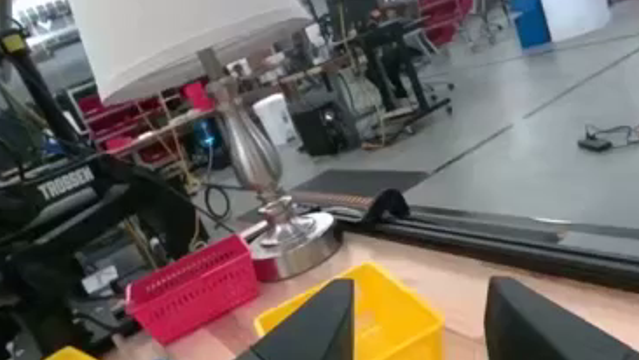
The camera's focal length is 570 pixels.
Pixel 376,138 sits 12.3 ft from the camera.
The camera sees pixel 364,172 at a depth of 10.9 ft.
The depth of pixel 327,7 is 12.6 ft.
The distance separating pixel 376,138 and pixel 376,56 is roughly 1.7 ft.
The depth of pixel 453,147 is 10.3 ft.
